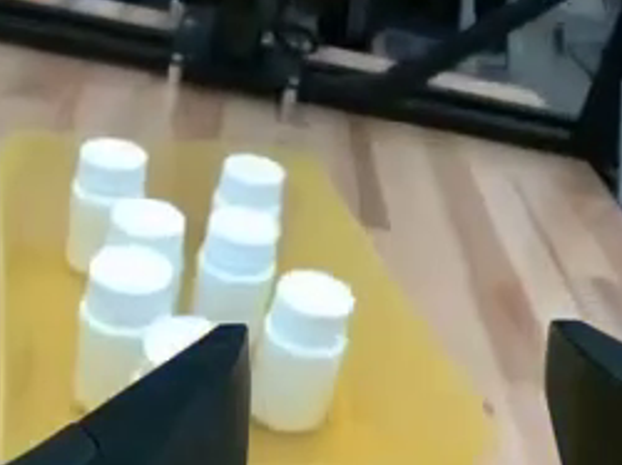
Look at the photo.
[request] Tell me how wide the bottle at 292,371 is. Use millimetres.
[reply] Approx. 36 mm.
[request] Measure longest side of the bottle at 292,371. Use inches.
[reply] Approx. 3.0 in.
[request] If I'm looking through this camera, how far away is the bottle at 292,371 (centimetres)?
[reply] Approx. 36.8 cm.
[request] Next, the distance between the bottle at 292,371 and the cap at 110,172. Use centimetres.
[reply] Approx. 14.8 cm.
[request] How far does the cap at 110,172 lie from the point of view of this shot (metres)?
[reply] Approx. 0.426 m.
